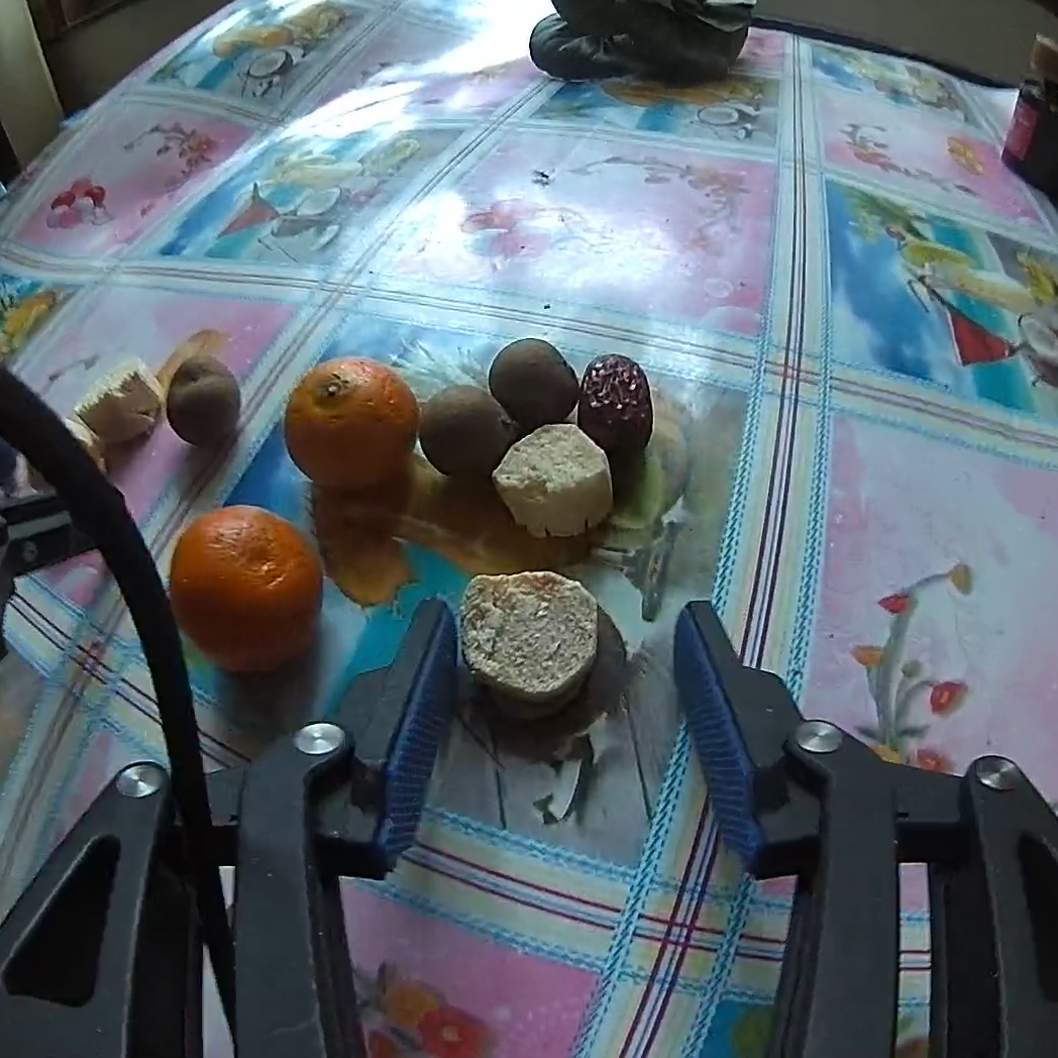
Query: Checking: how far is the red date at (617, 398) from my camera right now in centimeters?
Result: 14.6 centimeters
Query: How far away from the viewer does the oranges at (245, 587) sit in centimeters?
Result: 10.7 centimeters
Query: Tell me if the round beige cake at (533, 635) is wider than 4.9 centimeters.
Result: Nope
